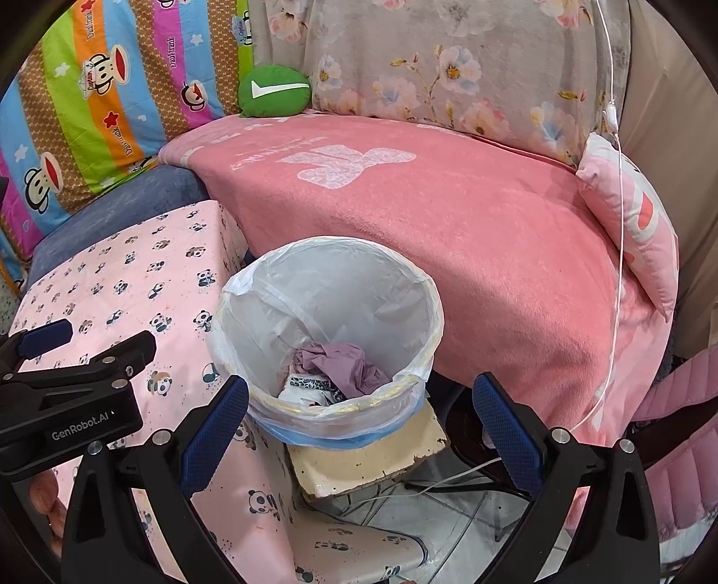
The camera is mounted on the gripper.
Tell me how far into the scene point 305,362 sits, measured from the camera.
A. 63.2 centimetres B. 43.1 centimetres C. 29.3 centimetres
B
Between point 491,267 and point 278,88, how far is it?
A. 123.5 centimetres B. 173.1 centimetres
A
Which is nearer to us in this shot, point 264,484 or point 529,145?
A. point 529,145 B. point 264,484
B
